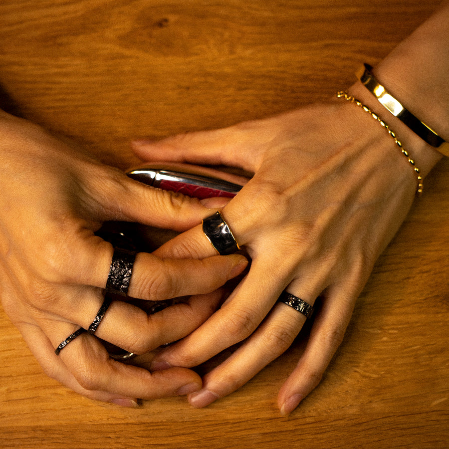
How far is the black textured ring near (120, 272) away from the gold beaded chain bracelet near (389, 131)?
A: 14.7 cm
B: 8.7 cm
A
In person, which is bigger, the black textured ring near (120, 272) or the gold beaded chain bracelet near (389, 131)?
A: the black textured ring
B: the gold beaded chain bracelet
B
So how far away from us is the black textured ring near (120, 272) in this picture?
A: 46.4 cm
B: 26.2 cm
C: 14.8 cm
B
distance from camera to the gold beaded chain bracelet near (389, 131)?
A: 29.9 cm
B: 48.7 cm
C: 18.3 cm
A
